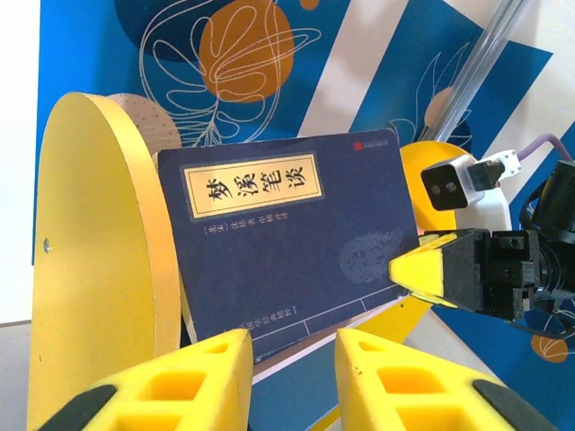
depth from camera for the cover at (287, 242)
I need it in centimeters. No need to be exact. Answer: 23 cm
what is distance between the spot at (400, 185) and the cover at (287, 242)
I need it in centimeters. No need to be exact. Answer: 11 cm
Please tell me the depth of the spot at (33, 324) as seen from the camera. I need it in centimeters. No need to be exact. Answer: 32 cm
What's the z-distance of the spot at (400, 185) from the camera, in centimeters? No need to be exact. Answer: 28 cm
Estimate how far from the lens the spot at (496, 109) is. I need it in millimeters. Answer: 789 mm
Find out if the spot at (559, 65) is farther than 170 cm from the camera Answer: no
